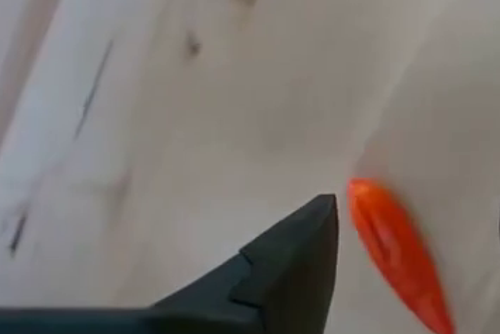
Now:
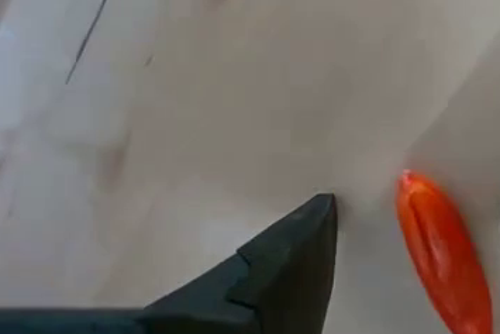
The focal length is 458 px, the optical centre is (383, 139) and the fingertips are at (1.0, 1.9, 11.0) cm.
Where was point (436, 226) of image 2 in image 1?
[382, 221]
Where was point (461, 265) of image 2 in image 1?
[410, 252]
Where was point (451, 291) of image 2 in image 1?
[404, 274]
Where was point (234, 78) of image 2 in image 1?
[208, 117]
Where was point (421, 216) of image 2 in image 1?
[369, 213]
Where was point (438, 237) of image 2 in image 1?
[386, 229]
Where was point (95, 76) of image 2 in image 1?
[99, 130]
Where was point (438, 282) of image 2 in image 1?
[392, 267]
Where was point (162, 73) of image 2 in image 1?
[152, 120]
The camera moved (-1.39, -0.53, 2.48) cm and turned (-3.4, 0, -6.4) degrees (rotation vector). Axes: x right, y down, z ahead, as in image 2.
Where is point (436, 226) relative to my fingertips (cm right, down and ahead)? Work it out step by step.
In image 1: (382, 221)
Lens distortion: small
With the camera's turn undone = (382, 221) rotated by (3.4, 0, 6.4) degrees = (374, 193)
Parallax in x = 374 - 436 = -62 px
Pixels from centre = 374 - 383 = -9 px
Depth = (focal length × move right - pixels from centre × move ahead) / parallax = (458 × (-1.39) - (-9) × 2.48) / (-62) = (-636.62 - (-22.32)) / (-62) = -614.3 / (-62) = 9.9 cm
Right of the camera = (x - centre x) × depth / focal length = (436 - 383) × 9.9 / 458 = 1.1 cm
Down from the camera = (y - centre y) × depth / focal length = (226 - 139) × 9.9 / 458 = 1.9 cm
Offset = (right, down, depth) - fingertips = (1.1, 1.9, 9.9) - (1.0, 1.9, 11.0) = (0.1, 0.0, -1.1) cm
Would closing now pinch that exact spot? yes
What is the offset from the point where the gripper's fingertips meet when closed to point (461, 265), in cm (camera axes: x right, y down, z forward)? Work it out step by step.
In image 1: (410, 252)
Lens distortion: small
With the camera's turn undone = (410, 252) rotated by (3.4, 0, 6.4) degrees = (399, 226)
Parallax in x = 399 - 461 = -62 px
Pixels from centre = 399 - 383 = 16 px
Depth = (focal length × move right - pixels from centre × move ahead) / parallax = (458 × (-1.39) - 16 × 2.48) / (-62) = (-636.62 - 39.68) / (-62) = -676.3 / (-62) = 10.9 cm
Right of the camera = (x - centre x) × depth / focal length = (461 - 383) × 10.9 / 458 = 1.9 cm
Down from the camera = (y - centre y) × depth / focal length = (265 - 139) × 10.9 / 458 = 3.0 cm
Offset = (right, down, depth) - fingertips = (1.9, 3.0, 10.9) - (1.0, 1.9, 11.0) = (0.9, 1.1, -0.1) cm
Would closing now pinch that exact spot? maybe
